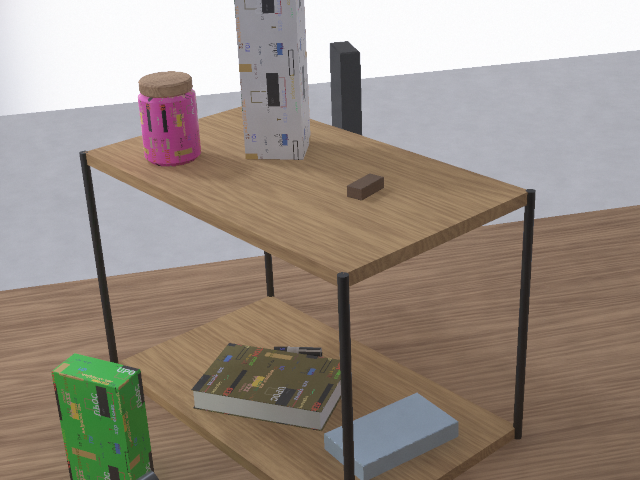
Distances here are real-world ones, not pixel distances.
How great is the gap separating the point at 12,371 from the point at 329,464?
50.5 cm

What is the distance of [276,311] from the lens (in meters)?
1.506

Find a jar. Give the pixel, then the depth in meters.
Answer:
(169, 118), 1.171 meters

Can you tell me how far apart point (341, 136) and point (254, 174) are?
0.518 ft

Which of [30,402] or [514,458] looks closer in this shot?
[514,458]

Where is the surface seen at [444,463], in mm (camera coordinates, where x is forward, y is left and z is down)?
(1167, -143, 257)

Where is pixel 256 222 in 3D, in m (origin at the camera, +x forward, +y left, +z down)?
(1.046, 0.066, -0.018)

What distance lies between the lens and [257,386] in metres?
1.275

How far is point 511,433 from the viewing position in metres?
1.221

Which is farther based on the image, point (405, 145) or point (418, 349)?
point (405, 145)

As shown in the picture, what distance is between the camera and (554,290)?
5.130 ft

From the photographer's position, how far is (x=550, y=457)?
1.194 m

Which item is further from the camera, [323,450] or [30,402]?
[30,402]

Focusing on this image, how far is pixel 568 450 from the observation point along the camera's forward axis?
1205mm

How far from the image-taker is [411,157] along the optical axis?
3.934ft

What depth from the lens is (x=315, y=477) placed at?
1.153m

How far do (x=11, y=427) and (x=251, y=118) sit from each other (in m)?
0.503

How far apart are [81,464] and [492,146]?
3641mm

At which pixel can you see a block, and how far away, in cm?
[365,186], 108.7 cm
